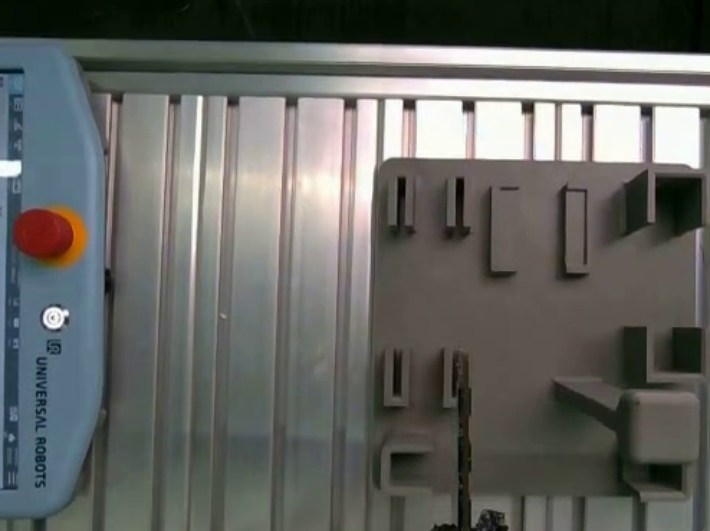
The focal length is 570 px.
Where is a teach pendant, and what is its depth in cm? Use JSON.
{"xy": [20, 277], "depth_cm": 34.4}
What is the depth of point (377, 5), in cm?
114.4
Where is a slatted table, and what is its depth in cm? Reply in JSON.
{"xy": [256, 319], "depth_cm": 37.5}
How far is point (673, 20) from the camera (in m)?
1.138
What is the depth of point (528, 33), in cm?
113.9
